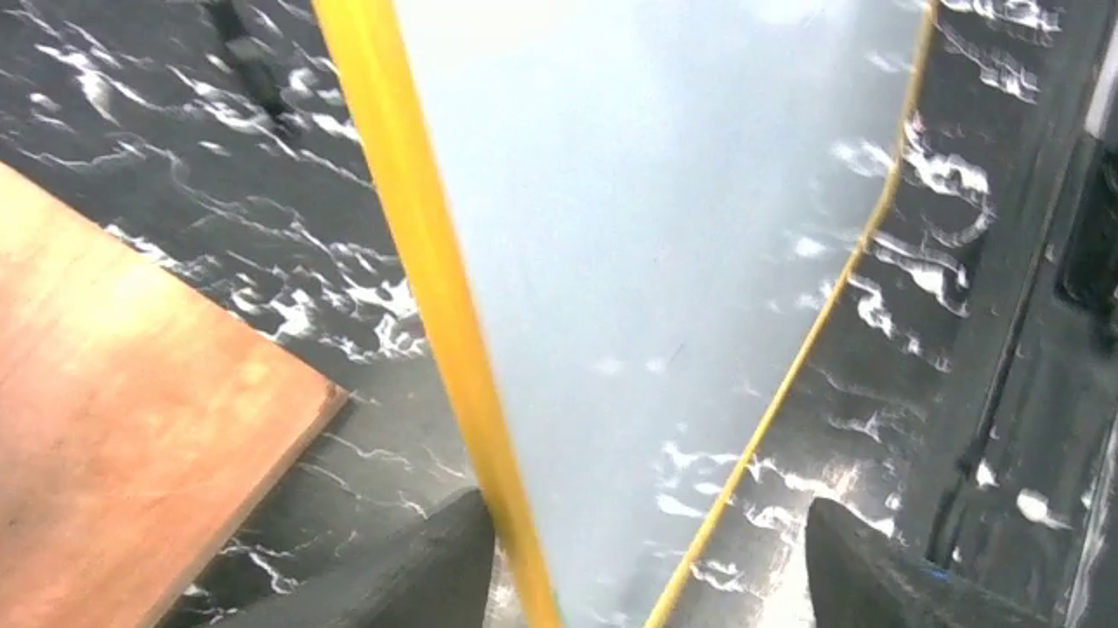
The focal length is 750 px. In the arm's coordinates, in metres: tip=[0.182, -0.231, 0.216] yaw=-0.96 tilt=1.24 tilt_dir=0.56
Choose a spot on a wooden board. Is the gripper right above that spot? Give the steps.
Wooden board: at (129, 415)
Where the gripper would land: (595, 622)
Offset right in the picture ≈ -0.215 m
Offset up in the picture ≈ 0.087 m
Picture right, in the arm's axes = (cos(yaw), sin(yaw)) = (cos(-0.96), sin(-0.96)) = (0.574, -0.819)
Picture up, in the arm's axes = (-sin(yaw), cos(yaw)) = (0.819, 0.574)
Move = offset right × picture right + offset up × picture up = -0.215 × (0.574, -0.819) + 0.087 × (0.819, 0.574) = (-0.052, 0.226) m
New position = tip + move = (0.182, -0.231) + (-0.052, 0.226) = (0.130, -0.005) m
Distance to move = √((-0.052)² + 0.226²) = 0.232 m
Lined up (within 0.02 m)? 0.232 ≥ 0.02, so no
